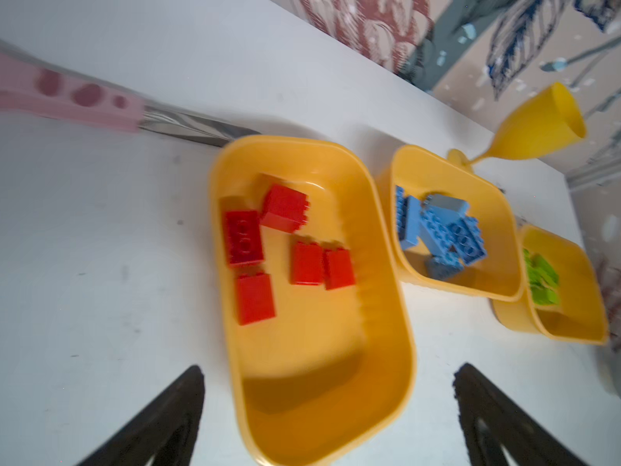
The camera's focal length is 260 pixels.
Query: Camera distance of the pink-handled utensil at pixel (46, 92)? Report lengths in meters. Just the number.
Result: 0.203
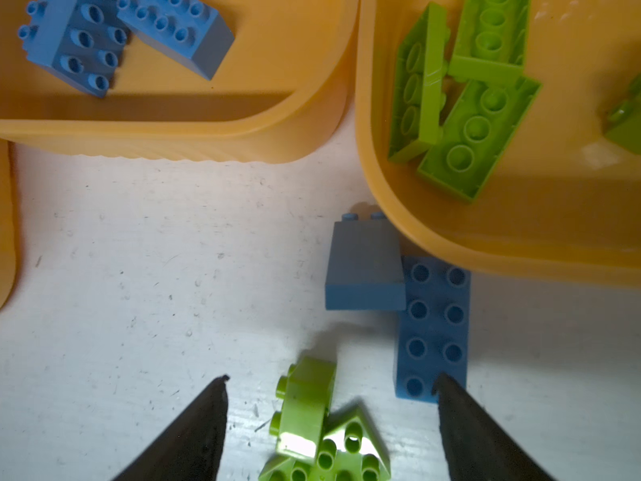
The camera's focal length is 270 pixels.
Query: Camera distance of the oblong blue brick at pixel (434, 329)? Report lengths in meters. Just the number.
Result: 0.124
